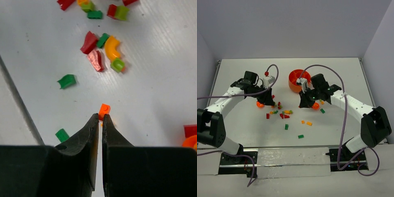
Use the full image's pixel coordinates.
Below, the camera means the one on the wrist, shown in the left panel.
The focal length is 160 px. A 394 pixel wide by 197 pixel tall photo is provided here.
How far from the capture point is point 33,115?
1.101ft

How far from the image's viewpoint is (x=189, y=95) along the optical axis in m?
0.223

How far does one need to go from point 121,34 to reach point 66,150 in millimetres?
225

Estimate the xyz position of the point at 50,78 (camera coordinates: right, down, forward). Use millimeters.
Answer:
(-90, -38, 311)

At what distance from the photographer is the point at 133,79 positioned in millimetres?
252

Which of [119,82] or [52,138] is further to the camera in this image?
[52,138]

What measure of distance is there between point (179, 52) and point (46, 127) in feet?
0.890

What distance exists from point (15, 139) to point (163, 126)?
30.2cm

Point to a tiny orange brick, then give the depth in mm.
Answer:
[104,109], 150 mm

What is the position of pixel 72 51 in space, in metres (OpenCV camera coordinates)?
(-0.046, -0.083, 0.287)

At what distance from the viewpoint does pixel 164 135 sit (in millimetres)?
242

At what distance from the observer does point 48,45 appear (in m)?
0.305

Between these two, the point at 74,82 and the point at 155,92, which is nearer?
the point at 155,92

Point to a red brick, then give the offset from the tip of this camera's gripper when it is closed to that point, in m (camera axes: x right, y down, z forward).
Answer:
(193, 130), offset (0.129, 0.027, 0.067)

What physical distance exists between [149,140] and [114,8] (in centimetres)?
21.0

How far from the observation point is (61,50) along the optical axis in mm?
296

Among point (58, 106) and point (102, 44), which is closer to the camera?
point (102, 44)

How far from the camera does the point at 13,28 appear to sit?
333 millimetres

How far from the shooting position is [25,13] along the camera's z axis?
1.043 ft
